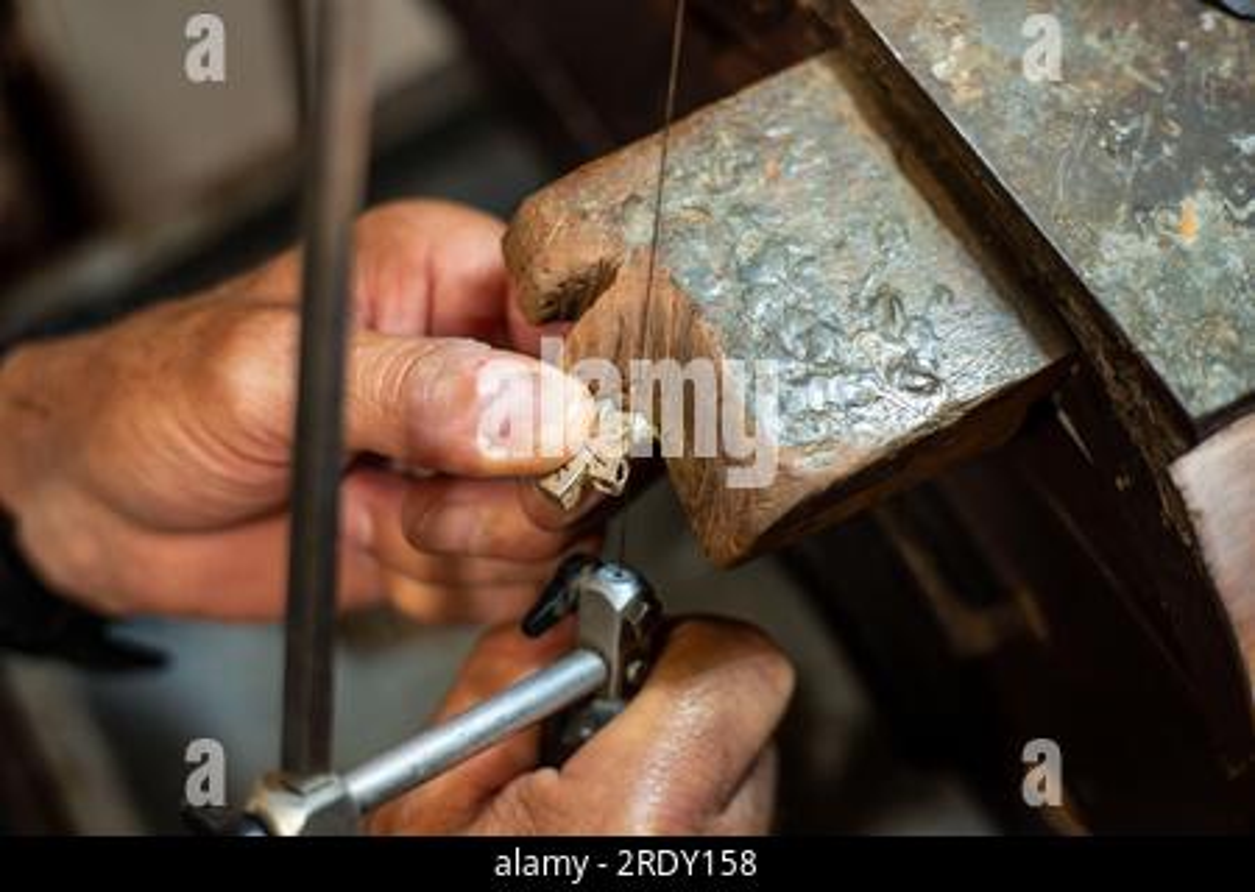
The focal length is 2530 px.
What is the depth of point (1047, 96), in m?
0.542
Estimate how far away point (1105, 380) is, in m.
0.535
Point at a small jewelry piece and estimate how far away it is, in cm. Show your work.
Pixel: (601, 458)
Endpoints: (559, 503), (640, 413)
Apparent size = √((640 - 559)² + (503 - 413)²) = 121 px
Physical size ≈ 2.6 cm
Depth = focal length × physical size / apparent size = 2530 × 2.6 / 121 = 54.4 cm
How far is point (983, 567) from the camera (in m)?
0.663
